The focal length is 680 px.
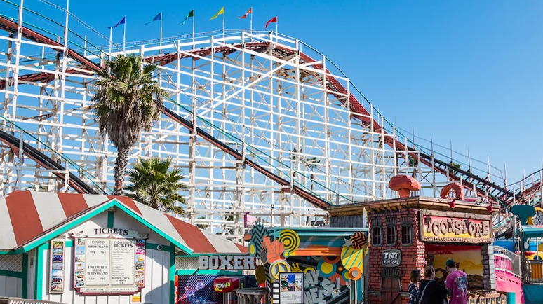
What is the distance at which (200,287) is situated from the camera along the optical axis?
1427 centimetres

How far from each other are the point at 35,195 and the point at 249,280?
519 cm

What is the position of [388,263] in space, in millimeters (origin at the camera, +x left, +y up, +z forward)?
(-2752, -2620, 16000)

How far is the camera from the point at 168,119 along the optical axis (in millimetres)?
27656

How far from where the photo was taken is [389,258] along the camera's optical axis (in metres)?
16.0

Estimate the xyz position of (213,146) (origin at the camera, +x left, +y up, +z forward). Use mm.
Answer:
(2487, 226, 29172)

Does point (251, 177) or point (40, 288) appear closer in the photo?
point (40, 288)

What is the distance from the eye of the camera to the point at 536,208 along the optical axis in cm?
2286

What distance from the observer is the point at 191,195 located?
26125 millimetres

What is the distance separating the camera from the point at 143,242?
13484mm

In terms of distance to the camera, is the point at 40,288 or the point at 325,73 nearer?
the point at 40,288

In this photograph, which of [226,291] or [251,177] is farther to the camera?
[251,177]

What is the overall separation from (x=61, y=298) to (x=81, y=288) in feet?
1.33

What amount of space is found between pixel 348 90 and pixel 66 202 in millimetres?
22141

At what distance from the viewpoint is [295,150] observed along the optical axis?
33.0m

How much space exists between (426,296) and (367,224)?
25.3ft

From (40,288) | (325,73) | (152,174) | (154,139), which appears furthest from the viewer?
(325,73)

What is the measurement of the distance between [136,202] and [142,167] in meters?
4.82

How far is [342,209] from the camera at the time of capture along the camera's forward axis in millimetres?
17234

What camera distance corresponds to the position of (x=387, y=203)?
1606 cm

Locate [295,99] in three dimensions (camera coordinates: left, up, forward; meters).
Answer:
(-1.12, 2.42, 31.45)

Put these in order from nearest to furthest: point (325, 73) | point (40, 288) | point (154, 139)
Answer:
point (40, 288)
point (154, 139)
point (325, 73)

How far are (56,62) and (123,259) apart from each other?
47.5 feet
